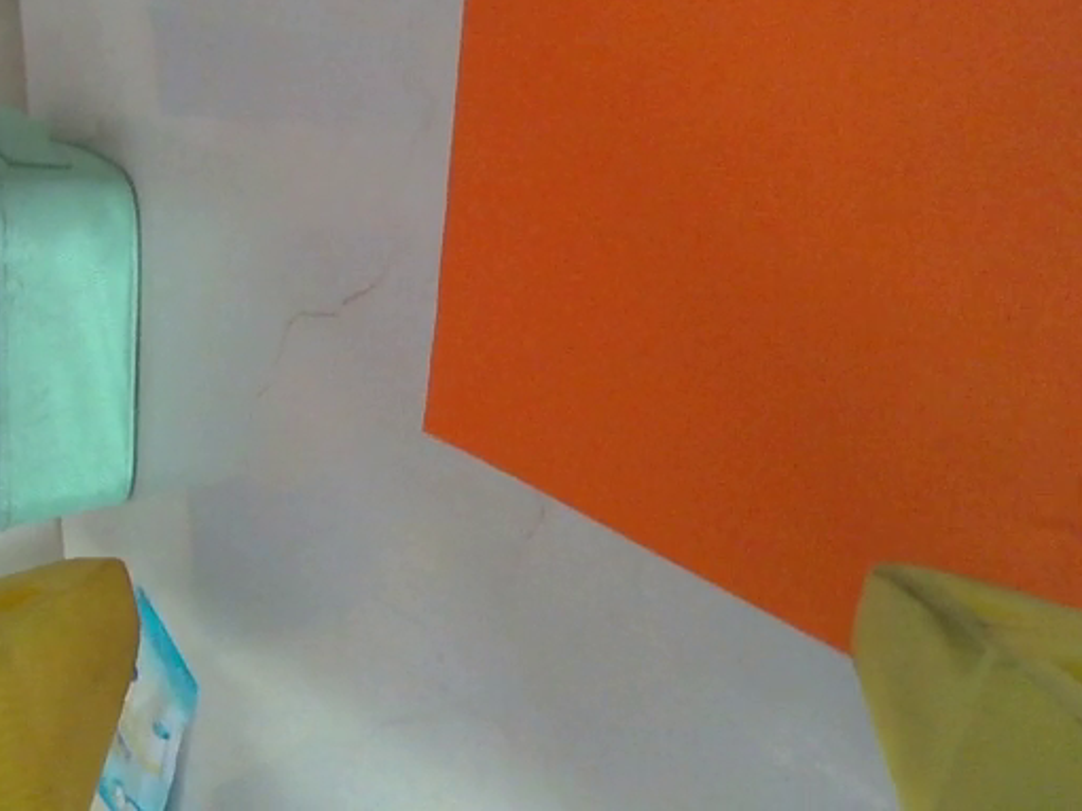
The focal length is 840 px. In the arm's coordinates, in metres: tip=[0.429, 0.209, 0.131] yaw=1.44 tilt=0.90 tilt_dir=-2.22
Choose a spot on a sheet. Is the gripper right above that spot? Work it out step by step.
Sheet: at (807, 197)
Where the gripper would land: (909, 442)
Error right in the picture ≈ -0.023 m
Error up in the picture ≈ 0.050 m
Picture right, in the arm's axes = (cos(yaw), sin(yaw)) = (cos(1.44), sin(1.44)) = (0.130, 0.991)
Picture up, in the arm's axes = (-sin(yaw), cos(yaw)) = (-0.991, 0.130)
Move = error right · picture right + error up · picture up = -0.023 · (0.130, 0.991) + 0.050 · (-0.991, 0.130) = (-0.053, -0.016) m
Goal = tip + move = (0.429, 0.209) + (-0.053, -0.016) = (0.376, 0.193) m
Distance to move = √((-0.053)² + (-0.016)²) = 0.055 m
Lined up (within 0.02 m)? 0.055 ≥ 0.02, so no
